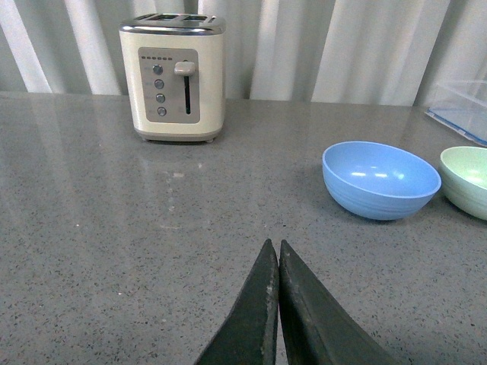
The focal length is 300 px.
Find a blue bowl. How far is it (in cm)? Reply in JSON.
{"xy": [381, 179], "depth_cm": 40.1}
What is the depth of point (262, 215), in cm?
35.5
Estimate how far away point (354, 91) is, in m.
0.748
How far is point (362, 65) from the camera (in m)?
0.711
